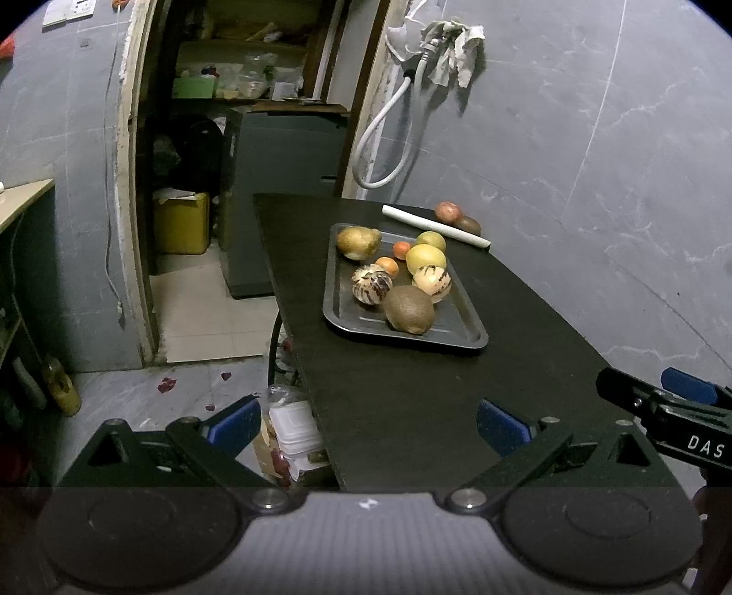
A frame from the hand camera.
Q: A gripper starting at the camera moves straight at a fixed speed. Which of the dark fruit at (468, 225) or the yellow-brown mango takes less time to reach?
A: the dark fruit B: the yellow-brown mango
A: B
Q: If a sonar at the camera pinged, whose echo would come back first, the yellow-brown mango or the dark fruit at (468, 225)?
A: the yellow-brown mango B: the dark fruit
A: A
